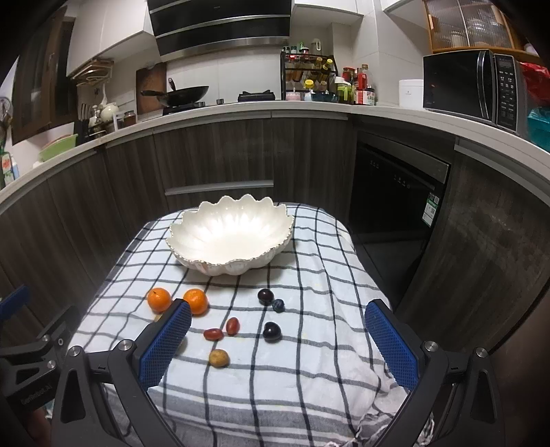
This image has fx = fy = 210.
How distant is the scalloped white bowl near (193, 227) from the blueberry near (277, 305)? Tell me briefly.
Just about 0.312m.
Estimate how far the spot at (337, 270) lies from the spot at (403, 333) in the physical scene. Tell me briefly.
Around 0.340m, point to point.
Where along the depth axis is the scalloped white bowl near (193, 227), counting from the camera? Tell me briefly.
The depth is 0.512m.
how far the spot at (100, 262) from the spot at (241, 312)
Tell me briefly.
My estimate is 1.067m.
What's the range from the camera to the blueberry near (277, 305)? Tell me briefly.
It's 0.333m away.
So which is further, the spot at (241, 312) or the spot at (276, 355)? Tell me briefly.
The spot at (241, 312) sits farther back.
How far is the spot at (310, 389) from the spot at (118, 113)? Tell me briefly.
Close to 1.842m.
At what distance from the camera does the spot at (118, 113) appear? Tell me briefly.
1.036m or so.
